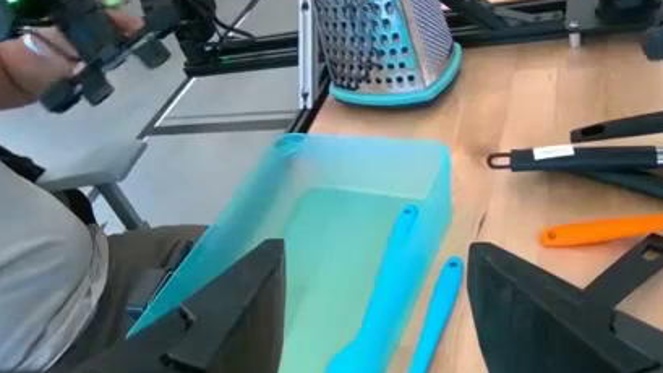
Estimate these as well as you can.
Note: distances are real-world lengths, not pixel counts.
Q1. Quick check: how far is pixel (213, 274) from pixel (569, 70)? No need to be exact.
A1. 0.43 metres

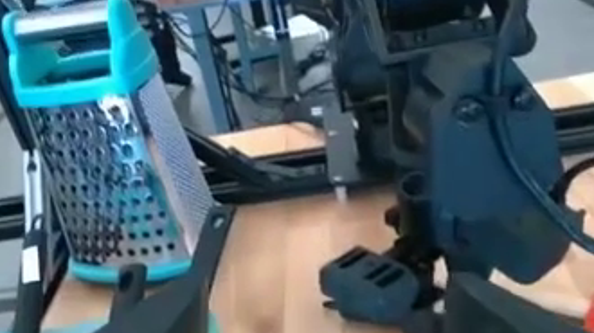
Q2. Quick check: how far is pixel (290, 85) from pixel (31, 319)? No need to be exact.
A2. 2.30 metres

